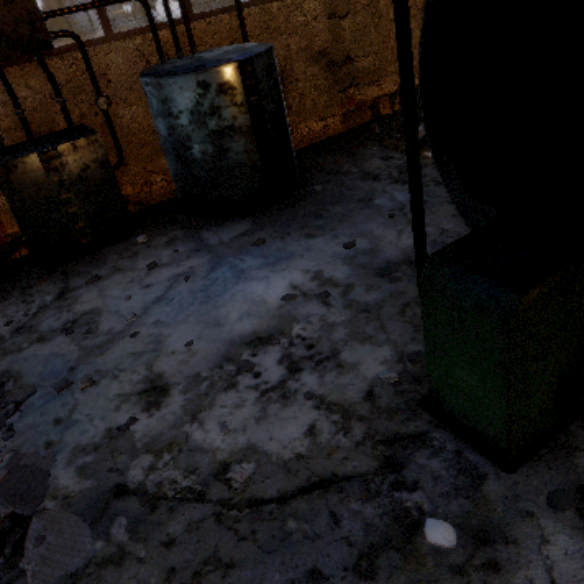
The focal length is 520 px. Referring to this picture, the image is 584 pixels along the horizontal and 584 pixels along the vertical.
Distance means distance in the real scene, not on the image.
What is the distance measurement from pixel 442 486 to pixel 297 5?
8293 millimetres

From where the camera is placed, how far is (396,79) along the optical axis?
10596mm

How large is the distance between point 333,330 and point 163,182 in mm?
5065

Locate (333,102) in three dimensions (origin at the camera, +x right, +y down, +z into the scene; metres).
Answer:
(0.82, -3.73, 10.02)

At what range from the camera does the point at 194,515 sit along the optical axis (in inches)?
147

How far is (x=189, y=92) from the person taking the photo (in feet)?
22.3

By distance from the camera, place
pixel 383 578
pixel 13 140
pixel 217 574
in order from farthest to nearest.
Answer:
pixel 13 140, pixel 217 574, pixel 383 578

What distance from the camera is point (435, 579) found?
10.1ft

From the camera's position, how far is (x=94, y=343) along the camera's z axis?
5731mm

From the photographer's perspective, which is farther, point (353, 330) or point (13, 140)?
point (13, 140)

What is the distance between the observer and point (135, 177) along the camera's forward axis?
857cm

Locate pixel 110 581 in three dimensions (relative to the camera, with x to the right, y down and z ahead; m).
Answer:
(-1.14, 1.81, 3.47)

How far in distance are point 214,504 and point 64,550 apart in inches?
40.7

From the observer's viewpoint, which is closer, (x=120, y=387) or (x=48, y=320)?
(x=120, y=387)

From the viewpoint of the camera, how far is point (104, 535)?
3.75 metres

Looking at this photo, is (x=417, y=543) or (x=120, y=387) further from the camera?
(x=120, y=387)

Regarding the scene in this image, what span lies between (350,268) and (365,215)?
1.33m

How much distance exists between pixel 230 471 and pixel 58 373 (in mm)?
2460

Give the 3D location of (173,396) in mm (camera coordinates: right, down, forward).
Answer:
(-1063, 915, 4793)

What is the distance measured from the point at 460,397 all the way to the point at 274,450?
1.42 meters

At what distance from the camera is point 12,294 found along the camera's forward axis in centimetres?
709

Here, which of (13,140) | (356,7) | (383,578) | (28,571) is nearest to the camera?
(383,578)

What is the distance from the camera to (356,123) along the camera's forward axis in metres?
10.5
